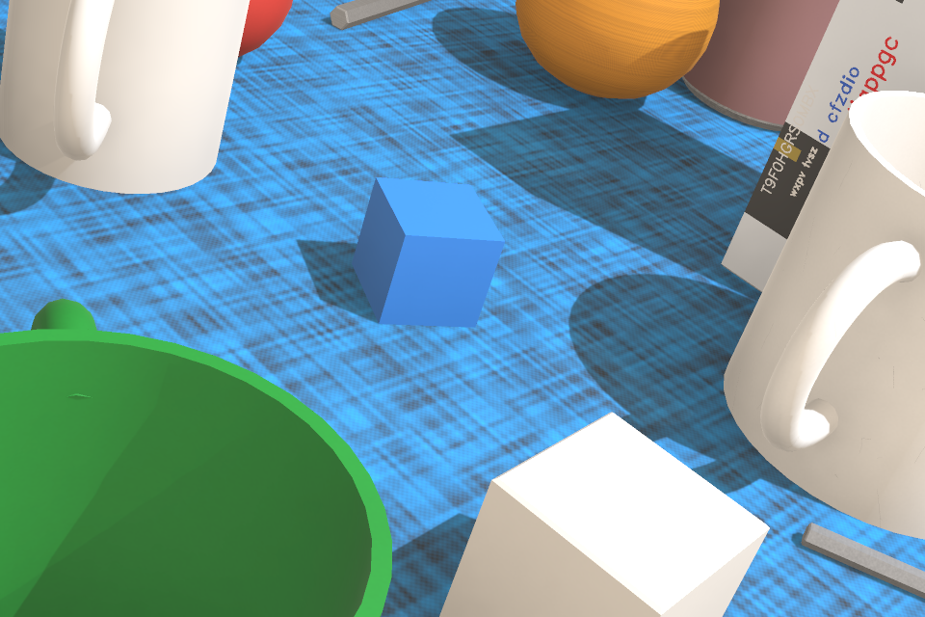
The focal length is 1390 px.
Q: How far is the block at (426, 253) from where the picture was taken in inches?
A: 14.7 in
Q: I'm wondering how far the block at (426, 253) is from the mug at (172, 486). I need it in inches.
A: 6.0 in
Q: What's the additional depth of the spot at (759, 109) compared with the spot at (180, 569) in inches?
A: 13.1 in
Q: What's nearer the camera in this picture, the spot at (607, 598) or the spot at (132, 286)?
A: The spot at (607, 598)
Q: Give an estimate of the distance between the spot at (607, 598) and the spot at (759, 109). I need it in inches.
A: 13.9 in
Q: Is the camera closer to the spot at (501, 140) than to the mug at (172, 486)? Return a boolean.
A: False
